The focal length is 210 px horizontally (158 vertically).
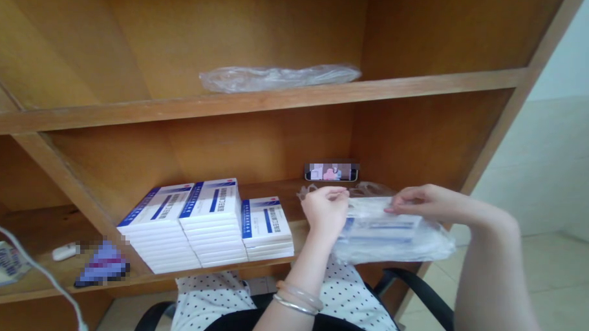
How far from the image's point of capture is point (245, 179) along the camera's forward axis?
0.657 metres

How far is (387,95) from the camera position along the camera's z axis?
0.249 m

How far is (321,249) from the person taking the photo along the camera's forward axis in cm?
27.5

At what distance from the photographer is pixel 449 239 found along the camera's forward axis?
0.389 meters

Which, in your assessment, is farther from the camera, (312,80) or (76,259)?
(76,259)

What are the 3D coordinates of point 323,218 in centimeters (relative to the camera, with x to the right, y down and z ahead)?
(4.0, 10.0, 29.7)

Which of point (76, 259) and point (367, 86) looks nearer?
point (367, 86)

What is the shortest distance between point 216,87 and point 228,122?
0.272 m

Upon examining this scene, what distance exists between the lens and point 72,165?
0.205 metres

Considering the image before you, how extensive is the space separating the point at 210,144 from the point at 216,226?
37.7 cm

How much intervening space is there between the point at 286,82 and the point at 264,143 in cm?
34.0

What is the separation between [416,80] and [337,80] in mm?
116

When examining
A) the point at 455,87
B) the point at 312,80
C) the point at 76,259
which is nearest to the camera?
the point at 455,87

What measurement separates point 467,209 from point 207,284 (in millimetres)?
519

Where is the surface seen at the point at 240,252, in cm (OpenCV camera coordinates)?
(-8.9, 19.3, 32.7)

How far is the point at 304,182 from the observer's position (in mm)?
660

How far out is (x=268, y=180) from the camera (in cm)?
67.1

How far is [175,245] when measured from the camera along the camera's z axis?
0.286 metres

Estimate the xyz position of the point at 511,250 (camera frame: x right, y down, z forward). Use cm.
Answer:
(23.0, 12.2, 24.9)

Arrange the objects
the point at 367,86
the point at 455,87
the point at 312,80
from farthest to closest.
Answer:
the point at 312,80, the point at 455,87, the point at 367,86

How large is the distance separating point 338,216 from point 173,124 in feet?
1.654

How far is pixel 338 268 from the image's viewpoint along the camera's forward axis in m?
0.479

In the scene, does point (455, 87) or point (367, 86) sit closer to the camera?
point (367, 86)
